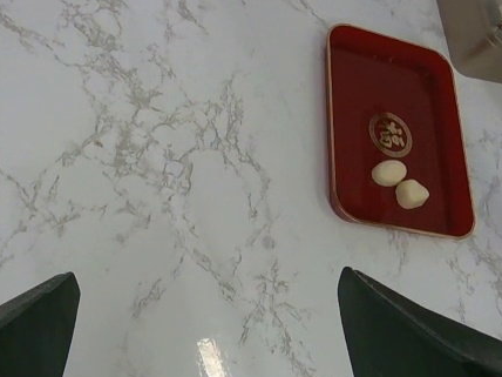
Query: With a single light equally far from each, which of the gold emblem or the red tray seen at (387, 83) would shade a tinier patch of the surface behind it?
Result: the gold emblem
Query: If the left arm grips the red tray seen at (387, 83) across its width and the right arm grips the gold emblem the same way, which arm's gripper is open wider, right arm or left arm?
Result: left arm
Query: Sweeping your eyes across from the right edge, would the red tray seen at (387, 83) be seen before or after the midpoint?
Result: before
